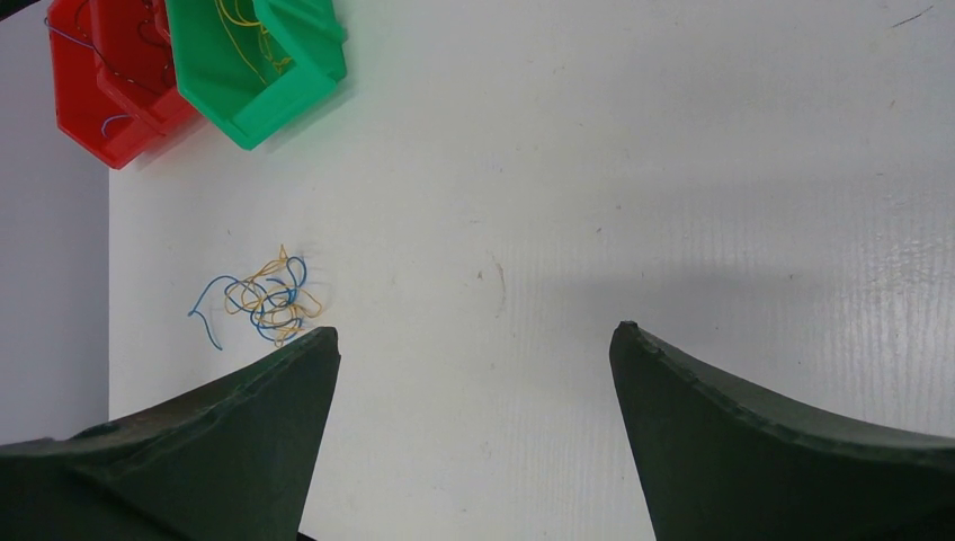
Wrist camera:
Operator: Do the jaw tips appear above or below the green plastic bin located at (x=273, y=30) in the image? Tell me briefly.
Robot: In the image, the jaw tips are below the green plastic bin located at (x=273, y=30).
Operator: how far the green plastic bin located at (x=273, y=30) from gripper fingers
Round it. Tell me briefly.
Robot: The fingertips are 12 inches from the green plastic bin.
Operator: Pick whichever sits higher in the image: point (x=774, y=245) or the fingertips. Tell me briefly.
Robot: In the image, point (x=774, y=245) appears higher than the fingertips.
